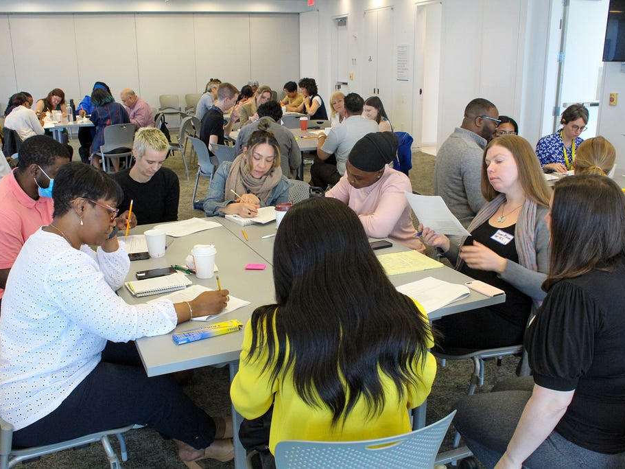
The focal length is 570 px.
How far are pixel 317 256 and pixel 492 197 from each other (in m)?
1.53

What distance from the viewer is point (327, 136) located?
5683 mm

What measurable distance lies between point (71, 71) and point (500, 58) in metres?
9.12

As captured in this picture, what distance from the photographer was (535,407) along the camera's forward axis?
5.01 feet

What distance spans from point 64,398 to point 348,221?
112cm

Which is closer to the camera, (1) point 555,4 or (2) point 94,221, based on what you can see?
(2) point 94,221

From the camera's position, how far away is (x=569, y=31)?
266 inches

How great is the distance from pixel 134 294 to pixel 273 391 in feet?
3.11

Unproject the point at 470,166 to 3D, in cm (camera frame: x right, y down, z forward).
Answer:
(93, -40, 337)

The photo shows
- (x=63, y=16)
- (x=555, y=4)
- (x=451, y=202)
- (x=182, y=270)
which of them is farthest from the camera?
(x=63, y=16)

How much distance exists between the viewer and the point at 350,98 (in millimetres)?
5906

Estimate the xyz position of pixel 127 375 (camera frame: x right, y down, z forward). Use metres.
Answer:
(-0.64, 0.49, 1.95)

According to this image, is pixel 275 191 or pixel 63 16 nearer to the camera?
pixel 275 191

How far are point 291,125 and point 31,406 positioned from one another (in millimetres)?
6323

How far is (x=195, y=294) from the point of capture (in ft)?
7.02

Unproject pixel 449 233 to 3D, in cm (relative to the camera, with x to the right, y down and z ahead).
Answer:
(60, -1, 251)

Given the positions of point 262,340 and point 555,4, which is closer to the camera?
point 262,340

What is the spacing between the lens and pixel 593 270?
5.00 ft

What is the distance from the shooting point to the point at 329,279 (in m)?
1.36

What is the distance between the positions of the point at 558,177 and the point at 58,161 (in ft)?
11.1

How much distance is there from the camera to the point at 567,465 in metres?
1.61

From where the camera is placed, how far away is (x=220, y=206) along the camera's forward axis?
3.41 meters

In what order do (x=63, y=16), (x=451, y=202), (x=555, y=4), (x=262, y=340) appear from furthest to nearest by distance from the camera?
(x=63, y=16) > (x=555, y=4) > (x=451, y=202) > (x=262, y=340)
